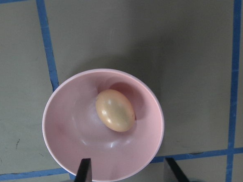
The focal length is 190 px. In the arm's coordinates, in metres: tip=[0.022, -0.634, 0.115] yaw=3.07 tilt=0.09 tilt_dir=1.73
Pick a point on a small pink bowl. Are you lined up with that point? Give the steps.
Small pink bowl: pixel (51, 124)
Where the gripper would land: (121, 133)
Gap right in the image ≈ -0.081 m
Gap up in the image ≈ 0.017 m
Image right, in the arm's axes = (cos(yaw), sin(yaw)) = (cos(3.07), sin(3.07)) = (-0.997, 0.072)
Image up, in the arm's axes = (-sin(yaw), cos(yaw)) = (-0.072, -0.997)
Move = gap right × image right + gap up × image up = -0.081 × (-0.997, 0.072) + 0.017 × (-0.072, -0.997) = (0.080, -0.023) m
Goal = tip + move = (0.022, -0.634) + (0.080, -0.023) = (0.102, -0.657) m
Distance to move = √(0.080² + (-0.023)²) = 0.083 m
Lined up (within 0.02 m)? 0.083 ≥ 0.02, so no
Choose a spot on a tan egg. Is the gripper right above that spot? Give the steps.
Tan egg: pixel (114, 110)
Where the gripper would land: (121, 133)
Gap right in the image ≈ -0.007 m
Gap up in the image ≈ 0.030 m
Image right, in the arm's axes = (cos(yaw), sin(yaw)) = (cos(3.07), sin(3.07)) = (-0.997, 0.072)
Image up, in the arm's axes = (-sin(yaw), cos(yaw)) = (-0.072, -0.997)
Move = gap right × image right + gap up × image up = -0.007 × (-0.997, 0.072) + 0.030 × (-0.072, -0.997) = (0.005, -0.030) m
Goal = tip + move = (0.022, -0.634) + (0.005, -0.030) = (0.027, -0.664) m
Distance to move = √(0.005² + (-0.030)²) = 0.030 m
Lined up (within 0.02 m)? 0.030 ≥ 0.02, so no
